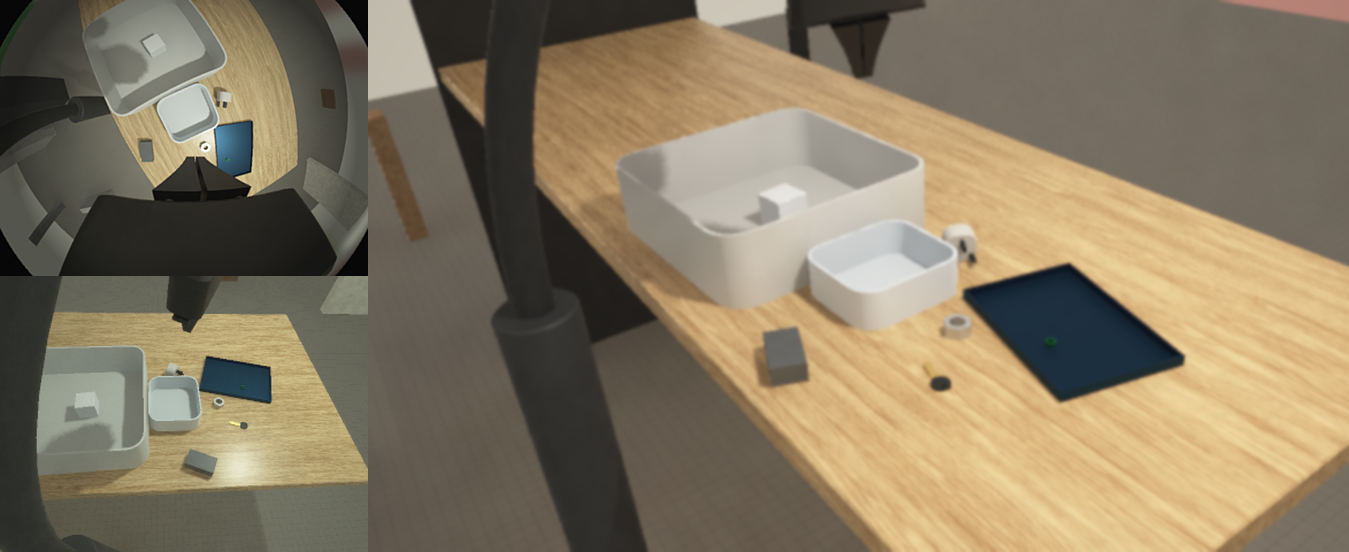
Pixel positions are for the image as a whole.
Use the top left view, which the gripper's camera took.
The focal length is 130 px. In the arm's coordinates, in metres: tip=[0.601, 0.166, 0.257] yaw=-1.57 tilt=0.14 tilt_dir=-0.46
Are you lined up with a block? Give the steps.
Block: pixel (146, 151)
Where the gripper would land: (182, 121)
Error right in the image ≈ -0.102 m
Error up in the image ≈ -0.080 m
Image right, in the arm's axes = (cos(yaw), sin(yaw)) = (cos(-1.57), sin(-1.57)) = (0.001, -1.000)
Image up, in the arm's axes = (-sin(yaw), cos(yaw)) = (1.000, 0.001)
Move = error right × image right + error up × image up = -0.102 × (0.001, -1.000) + (-0.080) × (1.000, 0.001) = (-0.080, 0.102) m
Goal = tip + move = (0.601, 0.166) + (-0.080, 0.102) = (0.521, 0.268) m
Distance to move = √((-0.080)² + 0.102²) = 0.130 m
Lined up (within 0.02 m)? 0.130 ≥ 0.02, so no
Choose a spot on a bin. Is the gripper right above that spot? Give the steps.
Bin: pixel (133, 62)
Where the gripper would land: (182, 121)
Error right in the image ≈ -0.138 m
Error up in the image ≈ 0.175 m
Image right, in the arm's axes = (cos(yaw), sin(yaw)) = (cos(-1.57), sin(-1.57)) = (0.001, -1.000)
Image up, in the arm's axes = (-sin(yaw), cos(yaw)) = (1.000, 0.001)
Move = error right × image right + error up × image up = -0.138 × (0.001, -1.000) + 0.175 × (1.000, 0.001) = (0.175, 0.138) m
Goal = tip + move = (0.601, 0.166) + (0.175, 0.138) = (0.776, 0.304) m
Distance to move = √(0.175² + 0.138²) = 0.223 m
Lined up (within 0.02 m)? 0.223 ≥ 0.02, so no
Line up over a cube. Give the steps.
Cube: pixel (155, 45)
Where the gripper would land: (182, 121)
Error right in the image ≈ -0.070 m
Error up in the image ≈ 0.203 m
Image right, in the arm's axes = (cos(yaw), sin(yaw)) = (cos(-1.57), sin(-1.57)) = (0.001, -1.000)
Image up, in the arm's axes = (-sin(yaw), cos(yaw)) = (1.000, 0.001)
Move = error right × image right + error up × image up = -0.070 × (0.001, -1.000) + 0.203 × (1.000, 0.001) = (0.203, 0.070) m
Goal = tip + move = (0.601, 0.166) + (0.203, 0.070) = (0.804, 0.236) m
Distance to move = √(0.203² + 0.070²) = 0.215 m
Already lined up (within 0.02 m)? 0.215 ≥ 0.02, so no
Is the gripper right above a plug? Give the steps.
Plug: pixel (223, 98)
Where the gripper would land: (182, 121)
Error right in the image ≈ 0.106 m
Error up in the image ≈ 0.067 m
Image right, in the arm's axes = (cos(yaw), sin(yaw)) = (cos(-1.57), sin(-1.57)) = (0.001, -1.000)
Image up, in the arm's axes = (-sin(yaw), cos(yaw)) = (1.000, 0.001)
Move = error right × image right + error up × image up = 0.106 × (0.001, -1.000) + 0.067 × (1.000, 0.001) = (0.067, -0.106) m
Goal = tip + move = (0.601, 0.166) + (0.067, -0.106) = (0.668, 0.060) m
Distance to move = √(0.067² + (-0.106)²) = 0.125 m
Lined up (within 0.02 m)? 0.125 ≥ 0.02, so no
